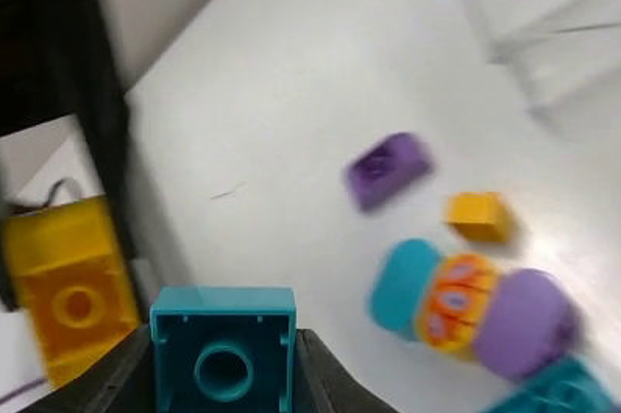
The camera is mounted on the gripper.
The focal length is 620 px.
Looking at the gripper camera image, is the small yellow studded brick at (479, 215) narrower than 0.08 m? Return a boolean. True
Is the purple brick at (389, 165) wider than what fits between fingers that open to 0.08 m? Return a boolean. False
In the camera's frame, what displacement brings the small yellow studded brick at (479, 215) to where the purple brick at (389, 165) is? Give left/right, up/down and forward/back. 0.039 m to the left, 0.042 m up, 0.073 m forward.
